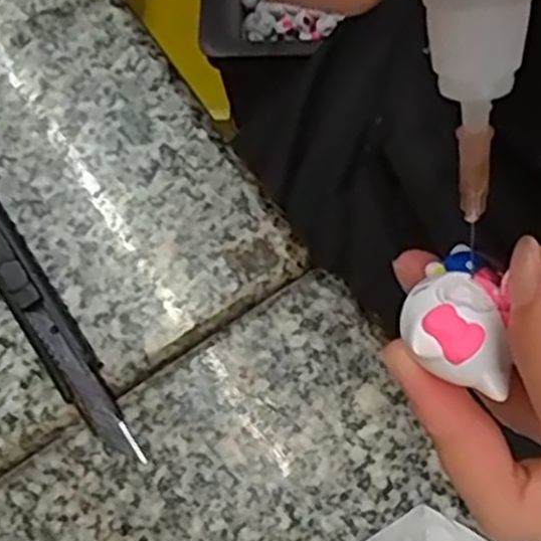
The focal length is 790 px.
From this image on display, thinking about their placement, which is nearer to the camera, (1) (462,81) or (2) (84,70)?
(1) (462,81)

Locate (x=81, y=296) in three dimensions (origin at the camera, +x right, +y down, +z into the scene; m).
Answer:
(-0.063, 0.010, 0.272)

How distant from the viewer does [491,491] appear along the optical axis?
156 mm

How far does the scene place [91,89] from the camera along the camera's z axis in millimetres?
302

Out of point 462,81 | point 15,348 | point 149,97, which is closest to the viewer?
point 462,81

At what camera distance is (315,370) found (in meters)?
0.246

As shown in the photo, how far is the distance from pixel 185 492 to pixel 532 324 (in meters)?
0.138

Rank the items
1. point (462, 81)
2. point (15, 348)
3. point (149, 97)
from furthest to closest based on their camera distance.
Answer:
point (149, 97), point (15, 348), point (462, 81)

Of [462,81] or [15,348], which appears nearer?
[462,81]

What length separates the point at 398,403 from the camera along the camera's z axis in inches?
9.39

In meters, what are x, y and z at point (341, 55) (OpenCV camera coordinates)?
(0.036, -0.103, 0.394)

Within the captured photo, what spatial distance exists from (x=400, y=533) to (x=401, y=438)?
0.093ft

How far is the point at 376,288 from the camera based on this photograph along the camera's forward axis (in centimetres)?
32.9

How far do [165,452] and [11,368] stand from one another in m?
0.061

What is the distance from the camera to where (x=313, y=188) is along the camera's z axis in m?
0.367

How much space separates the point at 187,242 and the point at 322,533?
108 mm

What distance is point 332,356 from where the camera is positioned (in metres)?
0.247

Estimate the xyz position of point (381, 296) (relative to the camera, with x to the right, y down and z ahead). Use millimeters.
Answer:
(47, 11, 328)

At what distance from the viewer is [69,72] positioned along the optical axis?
306 mm

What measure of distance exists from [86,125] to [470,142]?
0.617 feet

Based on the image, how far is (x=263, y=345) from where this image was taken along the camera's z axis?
0.252 meters

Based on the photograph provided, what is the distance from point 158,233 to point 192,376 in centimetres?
5.5
